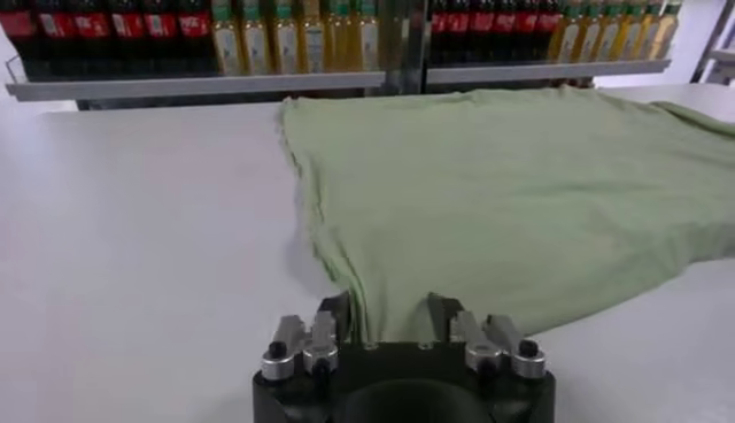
Guess how far the green shirt at 505,195 is from the lens. [centimetres]
If something is missing from the image, reply 'None'.
35.2 centimetres
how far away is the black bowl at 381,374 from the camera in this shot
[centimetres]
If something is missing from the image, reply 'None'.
None
